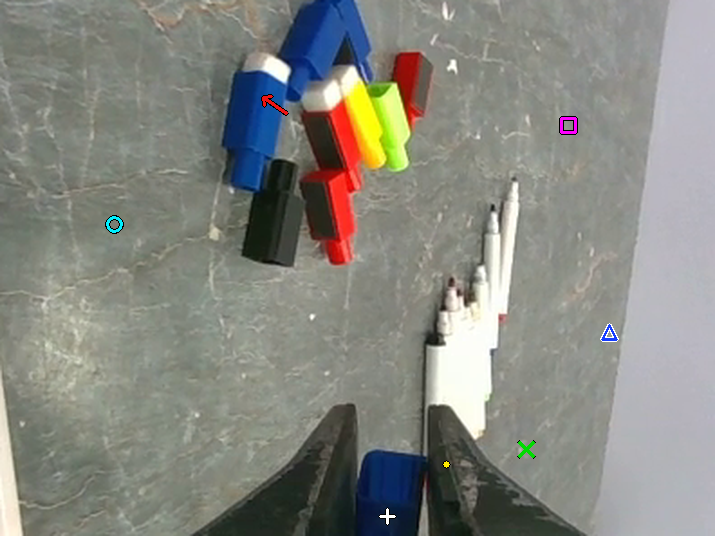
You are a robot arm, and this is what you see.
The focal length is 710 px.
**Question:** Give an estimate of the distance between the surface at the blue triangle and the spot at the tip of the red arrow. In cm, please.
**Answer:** Around 57 cm.

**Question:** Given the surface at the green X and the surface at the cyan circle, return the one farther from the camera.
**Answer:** The surface at the green X.

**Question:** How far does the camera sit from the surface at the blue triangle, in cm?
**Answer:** Around 70 cm.

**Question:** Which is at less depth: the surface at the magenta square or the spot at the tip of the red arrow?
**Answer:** The spot at the tip of the red arrow.

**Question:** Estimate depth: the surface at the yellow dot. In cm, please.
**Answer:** Around 10 cm.

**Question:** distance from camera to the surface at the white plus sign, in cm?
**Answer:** Around 13 cm.

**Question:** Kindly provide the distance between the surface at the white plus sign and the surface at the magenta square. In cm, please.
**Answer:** Around 44 cm.

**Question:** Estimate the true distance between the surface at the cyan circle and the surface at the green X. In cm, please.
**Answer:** Around 39 cm.

